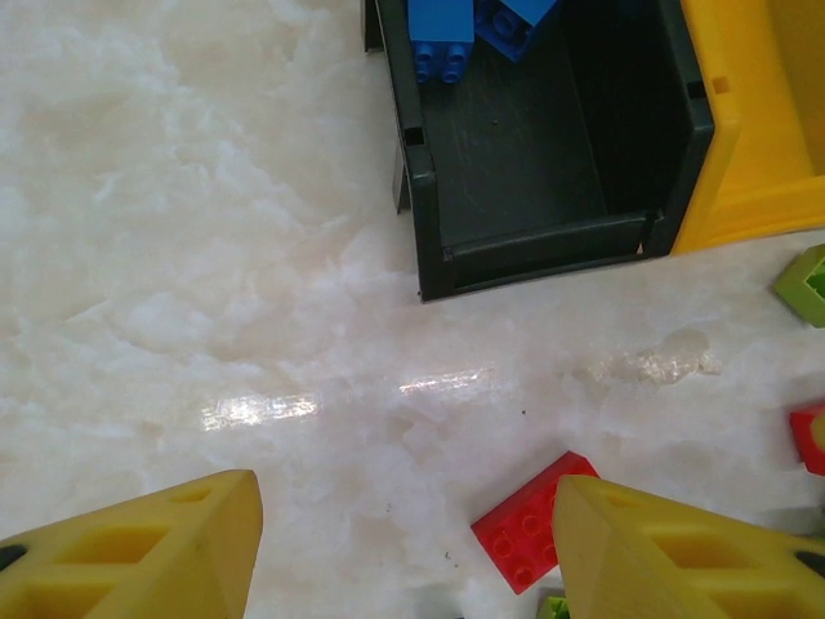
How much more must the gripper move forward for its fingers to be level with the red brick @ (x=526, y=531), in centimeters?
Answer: 9.4 centimeters
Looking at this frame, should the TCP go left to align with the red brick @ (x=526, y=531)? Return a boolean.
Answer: false
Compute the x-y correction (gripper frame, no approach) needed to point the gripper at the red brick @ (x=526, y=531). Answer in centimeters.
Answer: 5.4 centimeters right; 11.8 centimeters down
